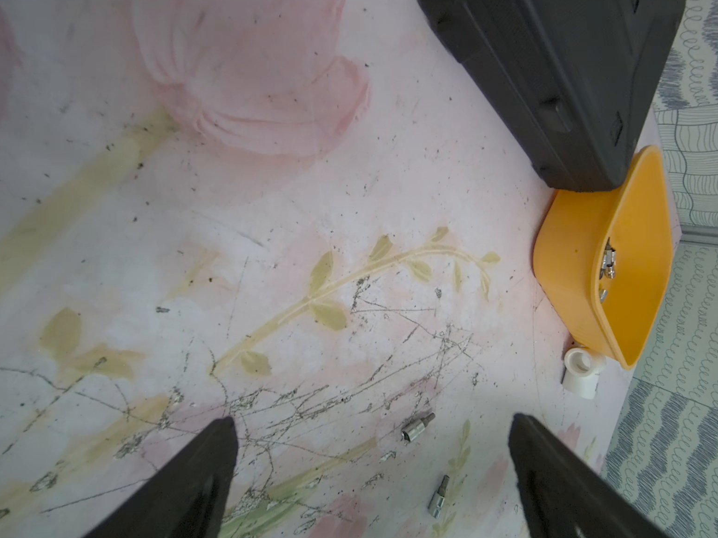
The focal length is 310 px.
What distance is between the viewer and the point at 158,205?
5.45 inches

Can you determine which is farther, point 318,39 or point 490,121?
point 490,121

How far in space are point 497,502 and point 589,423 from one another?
0.273 m

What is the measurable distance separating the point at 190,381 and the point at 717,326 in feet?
3.139

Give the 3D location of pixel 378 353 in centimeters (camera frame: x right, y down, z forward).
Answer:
(1.4, 5.6, 22.6)

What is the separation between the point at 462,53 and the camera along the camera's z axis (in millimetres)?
193

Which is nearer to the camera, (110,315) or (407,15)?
(110,315)

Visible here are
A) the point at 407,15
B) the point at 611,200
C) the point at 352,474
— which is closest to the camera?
the point at 407,15

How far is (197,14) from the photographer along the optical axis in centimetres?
13.1

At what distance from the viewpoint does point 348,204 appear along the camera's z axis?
7.43 inches

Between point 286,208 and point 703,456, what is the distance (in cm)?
89.8

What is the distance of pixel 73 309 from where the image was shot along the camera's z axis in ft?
0.429

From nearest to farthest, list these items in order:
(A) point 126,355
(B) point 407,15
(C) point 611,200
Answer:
(A) point 126,355 → (B) point 407,15 → (C) point 611,200

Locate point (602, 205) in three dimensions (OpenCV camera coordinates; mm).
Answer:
(216, -53, 266)

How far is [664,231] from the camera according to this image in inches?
14.30

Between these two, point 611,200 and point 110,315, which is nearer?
point 110,315

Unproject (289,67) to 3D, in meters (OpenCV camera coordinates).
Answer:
(-0.034, -0.095, 0.155)

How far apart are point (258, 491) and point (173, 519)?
5.69 inches

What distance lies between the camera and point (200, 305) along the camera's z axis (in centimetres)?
15.6

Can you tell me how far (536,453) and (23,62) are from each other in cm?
19.7

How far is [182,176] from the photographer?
0.141 m

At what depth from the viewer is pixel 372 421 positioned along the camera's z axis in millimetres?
236

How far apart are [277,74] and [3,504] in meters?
0.203
